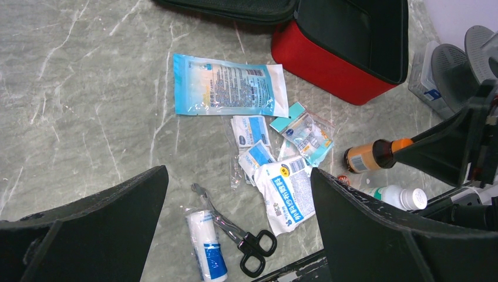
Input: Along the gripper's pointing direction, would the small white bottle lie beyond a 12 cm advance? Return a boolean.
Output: False
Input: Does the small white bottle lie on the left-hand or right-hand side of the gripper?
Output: Right.
